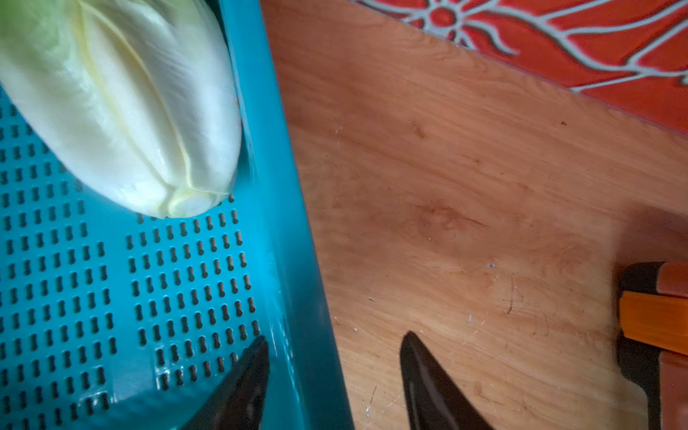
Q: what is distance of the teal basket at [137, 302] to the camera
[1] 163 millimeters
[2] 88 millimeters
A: 1
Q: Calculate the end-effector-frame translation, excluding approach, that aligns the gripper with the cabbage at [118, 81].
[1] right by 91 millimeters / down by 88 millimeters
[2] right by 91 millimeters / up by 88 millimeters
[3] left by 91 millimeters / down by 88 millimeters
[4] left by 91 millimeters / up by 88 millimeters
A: 4
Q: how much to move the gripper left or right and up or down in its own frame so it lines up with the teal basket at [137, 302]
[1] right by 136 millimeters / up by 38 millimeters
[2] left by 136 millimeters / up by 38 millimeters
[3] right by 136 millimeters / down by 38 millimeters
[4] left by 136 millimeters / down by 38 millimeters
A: 4
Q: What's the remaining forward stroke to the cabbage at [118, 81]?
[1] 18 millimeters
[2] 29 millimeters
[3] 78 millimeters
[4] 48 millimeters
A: 4
